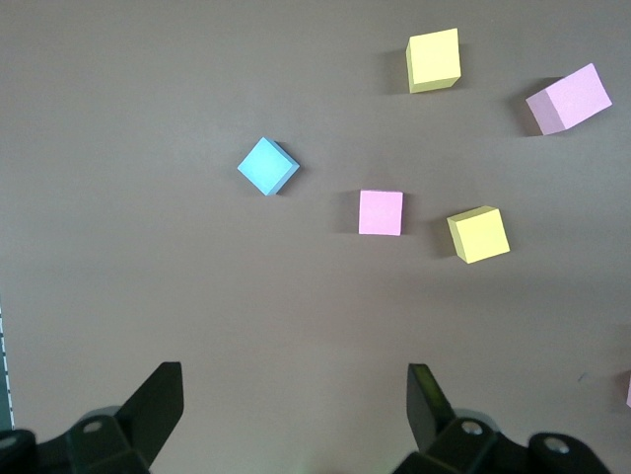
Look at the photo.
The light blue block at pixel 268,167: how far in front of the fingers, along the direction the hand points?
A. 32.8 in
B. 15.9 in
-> B
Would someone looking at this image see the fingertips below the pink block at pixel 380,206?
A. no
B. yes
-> B
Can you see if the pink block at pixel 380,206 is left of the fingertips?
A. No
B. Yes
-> A
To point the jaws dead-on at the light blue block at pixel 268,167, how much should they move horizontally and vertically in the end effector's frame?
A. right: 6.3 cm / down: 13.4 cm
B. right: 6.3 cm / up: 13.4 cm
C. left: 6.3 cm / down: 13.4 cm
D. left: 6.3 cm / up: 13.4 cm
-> D
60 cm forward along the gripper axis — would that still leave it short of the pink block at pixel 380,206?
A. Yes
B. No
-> B
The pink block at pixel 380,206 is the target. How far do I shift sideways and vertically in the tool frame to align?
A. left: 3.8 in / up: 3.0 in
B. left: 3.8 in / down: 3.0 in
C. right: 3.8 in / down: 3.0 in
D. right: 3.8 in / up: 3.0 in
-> D
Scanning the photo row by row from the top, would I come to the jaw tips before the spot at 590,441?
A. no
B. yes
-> B
